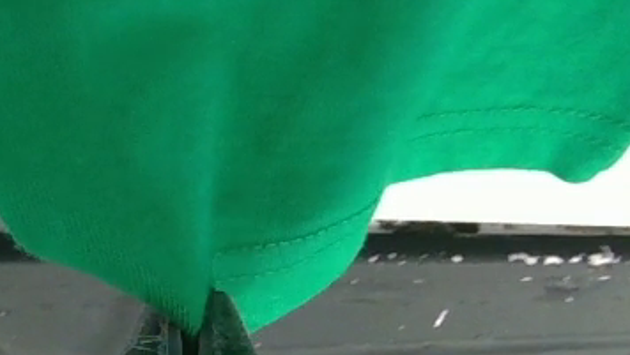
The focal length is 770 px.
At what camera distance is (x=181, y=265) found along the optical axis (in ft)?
0.470

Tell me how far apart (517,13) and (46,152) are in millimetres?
97

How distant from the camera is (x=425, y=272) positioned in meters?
0.222

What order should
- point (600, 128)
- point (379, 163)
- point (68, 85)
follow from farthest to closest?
1. point (600, 128)
2. point (379, 163)
3. point (68, 85)

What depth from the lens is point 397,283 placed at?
0.726 feet

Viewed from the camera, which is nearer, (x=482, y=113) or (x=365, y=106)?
(x=365, y=106)

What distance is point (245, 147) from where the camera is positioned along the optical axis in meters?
0.151

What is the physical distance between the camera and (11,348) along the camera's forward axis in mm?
190

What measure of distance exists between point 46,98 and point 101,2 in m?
0.020

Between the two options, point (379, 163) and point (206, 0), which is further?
point (379, 163)

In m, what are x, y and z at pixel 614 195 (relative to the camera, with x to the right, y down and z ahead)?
(0.080, 0.005, 0.222)

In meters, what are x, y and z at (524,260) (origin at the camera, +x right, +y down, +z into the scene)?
(0.059, 0.024, 0.232)

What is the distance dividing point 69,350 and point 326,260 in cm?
7.9

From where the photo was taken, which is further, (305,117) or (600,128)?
(600,128)

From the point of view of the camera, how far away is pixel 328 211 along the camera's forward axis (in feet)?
0.528

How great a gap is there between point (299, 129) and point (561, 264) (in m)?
0.119

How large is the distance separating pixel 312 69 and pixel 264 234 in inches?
1.37

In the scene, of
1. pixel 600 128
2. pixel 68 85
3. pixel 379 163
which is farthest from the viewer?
pixel 600 128

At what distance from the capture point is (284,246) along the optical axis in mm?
161

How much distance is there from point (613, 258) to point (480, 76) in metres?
0.104

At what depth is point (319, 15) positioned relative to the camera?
0.471 ft

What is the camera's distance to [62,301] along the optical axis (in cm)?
18.5

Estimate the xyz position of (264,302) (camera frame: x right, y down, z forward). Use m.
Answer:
(-0.011, 0.028, 0.168)
